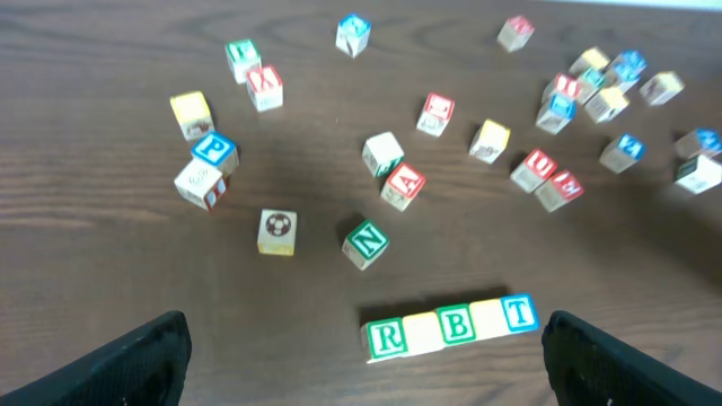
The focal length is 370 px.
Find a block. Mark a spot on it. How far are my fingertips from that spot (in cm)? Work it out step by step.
Where the fingertips would meet: pixel (359, 333), depth ≈ 9.5 cm
Block: pixel (188, 105), depth ≈ 34.9 cm
Forward = object depth - fingertip depth = 34.9 - 9.5 = 25.4 cm
Right of the fingertips ≈ -16.6 cm
Down from the fingertips ≈ -12.7 cm
Straight-line distance = sqrt(forward^2 + right^2 + down^2) = sqrt(25.4^2 + (-16.6)^2 + (-12.7)^2) = 32.9 cm
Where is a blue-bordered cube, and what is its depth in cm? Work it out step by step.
Pixel: (354, 27)
Opposite edges: (338, 27), (367, 44)
Span in the image = sqrt((367 - 338)^2 + (44 - 27)^2) = 34 px
Actual span ≈ 4.1 cm
Depth = focal length * actual span / span in the image = 370 * 4.1 / 34 = 44.6 cm
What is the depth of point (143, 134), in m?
0.361
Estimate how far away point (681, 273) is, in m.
0.402
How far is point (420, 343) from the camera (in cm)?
29.1
